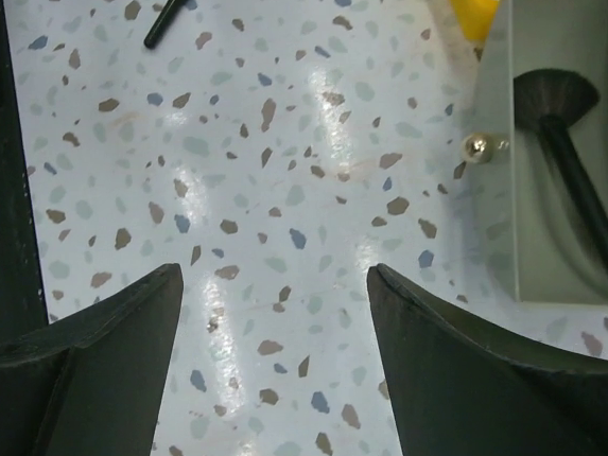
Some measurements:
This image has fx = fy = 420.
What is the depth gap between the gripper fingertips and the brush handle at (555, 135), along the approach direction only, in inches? 6.2
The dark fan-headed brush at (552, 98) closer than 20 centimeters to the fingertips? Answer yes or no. No
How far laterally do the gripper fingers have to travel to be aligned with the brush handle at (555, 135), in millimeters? right: 202
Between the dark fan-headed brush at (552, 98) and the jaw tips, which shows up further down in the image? The jaw tips
